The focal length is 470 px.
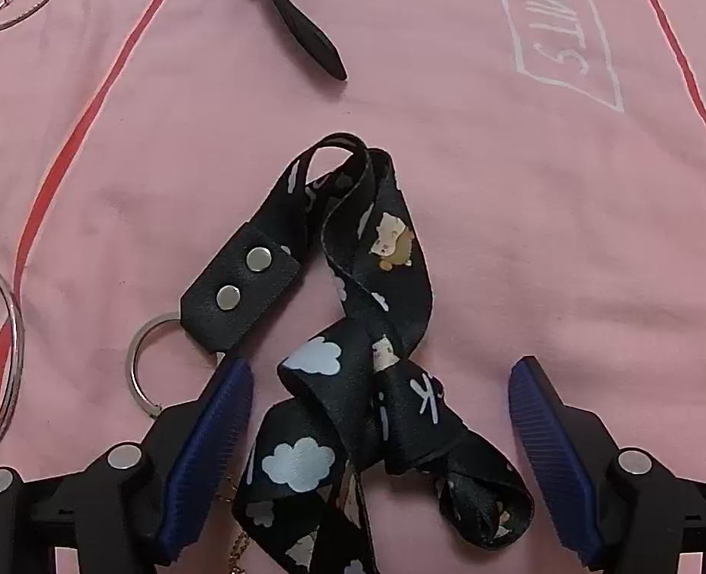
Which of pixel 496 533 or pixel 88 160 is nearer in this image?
pixel 496 533

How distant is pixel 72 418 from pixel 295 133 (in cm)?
10.8

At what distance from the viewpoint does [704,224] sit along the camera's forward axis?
0.416 ft

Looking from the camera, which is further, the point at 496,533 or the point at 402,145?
the point at 402,145

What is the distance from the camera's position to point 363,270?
103mm

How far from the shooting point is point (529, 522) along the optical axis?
89 millimetres

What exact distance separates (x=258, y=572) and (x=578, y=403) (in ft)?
0.297

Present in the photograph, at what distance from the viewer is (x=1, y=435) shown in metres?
0.106

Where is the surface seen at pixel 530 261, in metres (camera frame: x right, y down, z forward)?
(0.049, -0.007, 0.123)

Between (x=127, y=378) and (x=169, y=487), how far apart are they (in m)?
0.050

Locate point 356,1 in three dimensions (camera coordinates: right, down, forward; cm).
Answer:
(0.0, -11.7, 16.6)

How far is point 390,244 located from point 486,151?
0.179 ft

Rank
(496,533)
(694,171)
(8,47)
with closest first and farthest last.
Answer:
(496,533), (694,171), (8,47)

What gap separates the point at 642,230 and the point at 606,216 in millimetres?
14

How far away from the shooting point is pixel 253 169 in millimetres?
136

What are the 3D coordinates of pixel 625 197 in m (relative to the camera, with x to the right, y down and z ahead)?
(0.088, -0.028, 0.130)

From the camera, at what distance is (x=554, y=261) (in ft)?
0.402

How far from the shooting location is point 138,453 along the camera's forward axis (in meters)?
0.076

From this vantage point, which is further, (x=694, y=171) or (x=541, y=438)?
(x=694, y=171)

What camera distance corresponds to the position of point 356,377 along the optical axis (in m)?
0.090

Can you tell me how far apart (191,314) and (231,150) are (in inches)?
2.15

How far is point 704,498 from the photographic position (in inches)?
2.52

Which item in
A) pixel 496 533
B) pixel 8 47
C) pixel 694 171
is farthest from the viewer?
pixel 8 47
